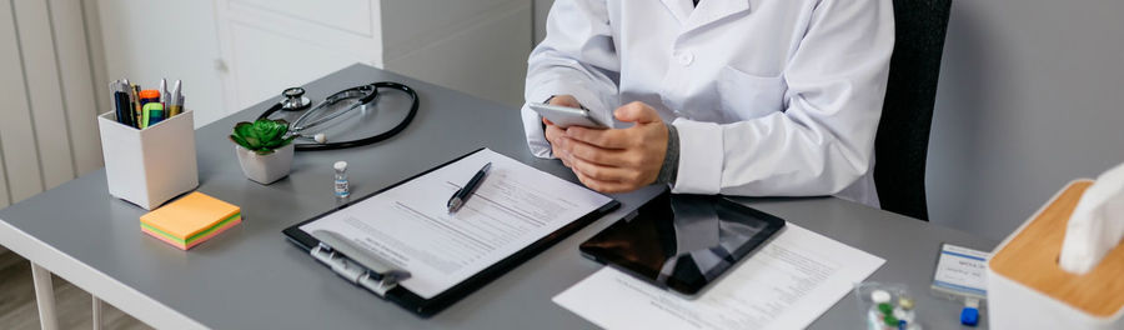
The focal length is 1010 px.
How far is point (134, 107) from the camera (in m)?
1.11
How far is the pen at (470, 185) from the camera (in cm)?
113.9
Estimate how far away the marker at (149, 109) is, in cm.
112.1
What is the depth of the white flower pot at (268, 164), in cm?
117.9
